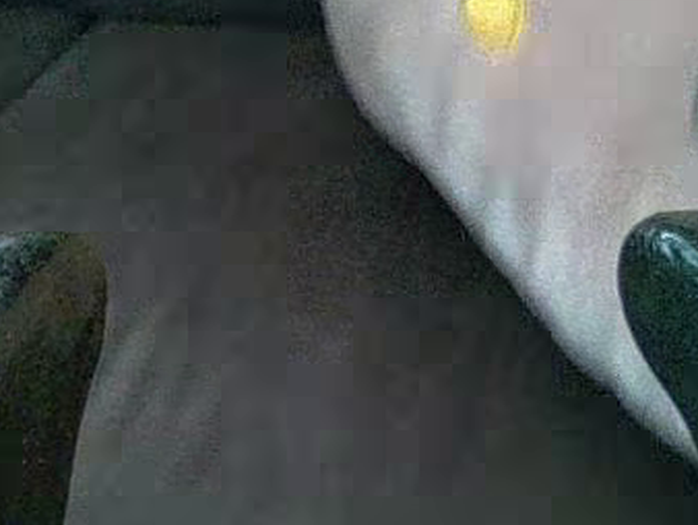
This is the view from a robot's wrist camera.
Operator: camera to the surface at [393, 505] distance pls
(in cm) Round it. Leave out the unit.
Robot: 29
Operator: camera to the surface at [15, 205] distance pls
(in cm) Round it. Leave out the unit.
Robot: 45
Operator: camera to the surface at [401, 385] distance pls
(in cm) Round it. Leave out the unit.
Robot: 32
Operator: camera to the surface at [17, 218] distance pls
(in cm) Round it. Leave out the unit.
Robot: 44
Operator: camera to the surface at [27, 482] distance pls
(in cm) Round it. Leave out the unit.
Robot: 7
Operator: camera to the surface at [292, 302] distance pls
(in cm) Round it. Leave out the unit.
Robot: 36
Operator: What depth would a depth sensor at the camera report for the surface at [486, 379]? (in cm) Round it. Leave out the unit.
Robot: 32
